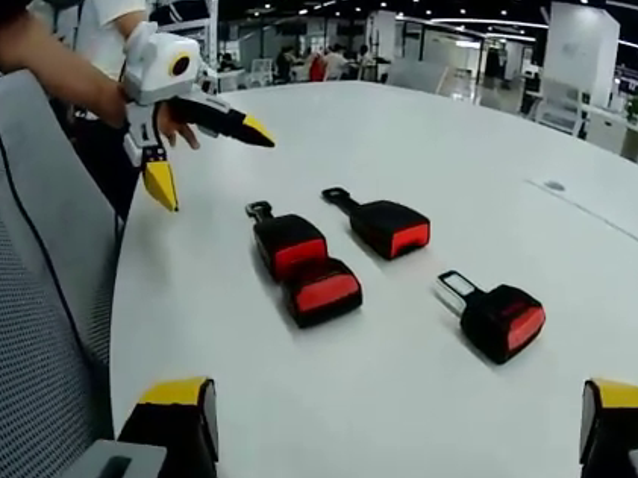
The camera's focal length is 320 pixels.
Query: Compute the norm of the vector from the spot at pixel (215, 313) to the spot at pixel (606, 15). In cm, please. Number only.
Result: 572.1
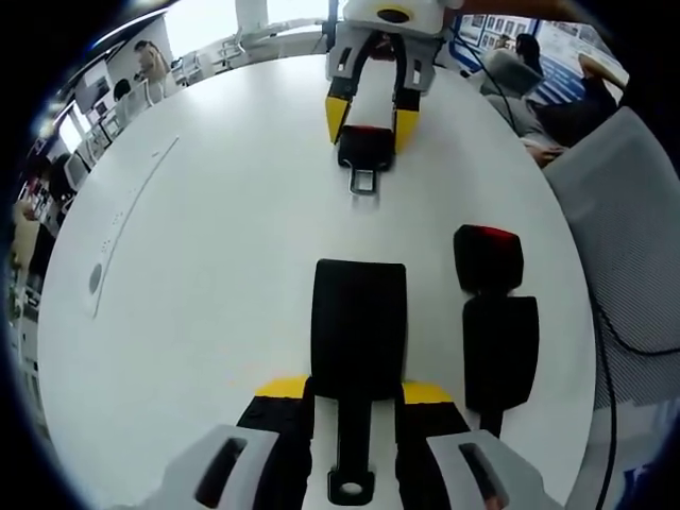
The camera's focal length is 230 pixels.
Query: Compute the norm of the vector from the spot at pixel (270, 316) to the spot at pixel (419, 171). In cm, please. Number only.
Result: 17.9
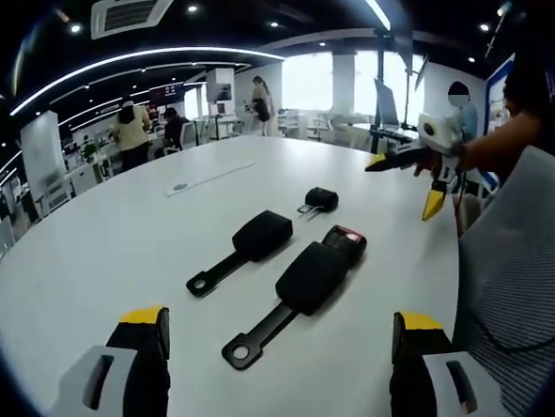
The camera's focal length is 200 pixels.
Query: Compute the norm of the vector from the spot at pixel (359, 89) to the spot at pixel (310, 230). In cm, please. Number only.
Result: 472.8
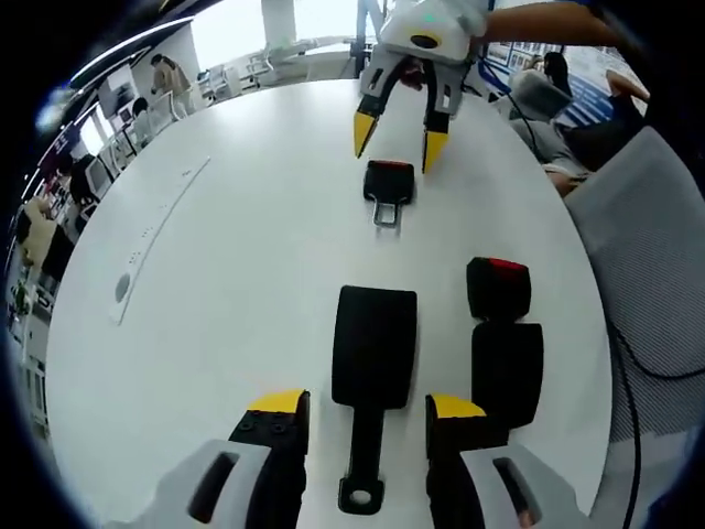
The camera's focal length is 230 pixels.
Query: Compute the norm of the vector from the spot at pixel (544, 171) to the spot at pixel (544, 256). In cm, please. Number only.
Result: 21.5
